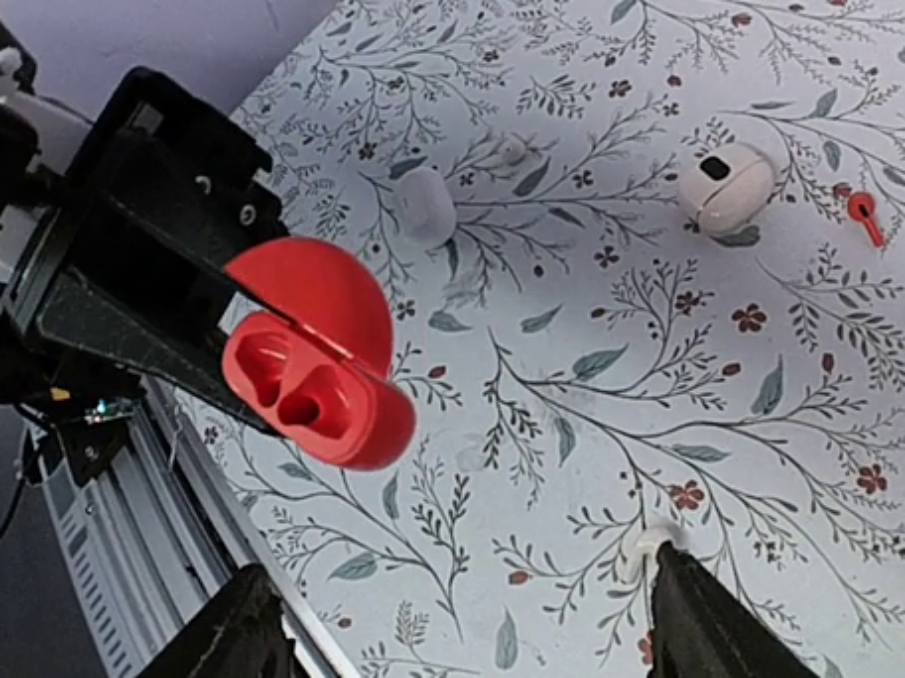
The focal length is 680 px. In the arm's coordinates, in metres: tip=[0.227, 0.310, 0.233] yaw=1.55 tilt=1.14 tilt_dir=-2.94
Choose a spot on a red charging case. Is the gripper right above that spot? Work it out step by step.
Red charging case: pixel (306, 363)
Spot straight below the gripper: (686, 638)
Gap right in the picture ≈ -0.037 m
Gap up in the picture ≈ 0.050 m
Picture right, in the arm's axes = (cos(yaw), sin(yaw)) = (cos(1.55), sin(1.55)) = (0.021, 1.000)
Picture up, in the arm's axes = (-sin(yaw), cos(yaw)) = (-1.000, 0.021)
Move = gap right × picture right + gap up × picture up = -0.037 × (0.021, 1.000) + 0.050 × (-1.000, 0.021) = (-0.051, -0.036) m
New position = tip + move = (0.227, 0.310) + (-0.051, -0.036) = (0.176, 0.274) m
Length of the move = √((-0.051)² + (-0.036)²) = 0.062 m
Lined up (within 0.02 m)? 0.062 ≥ 0.02, so no
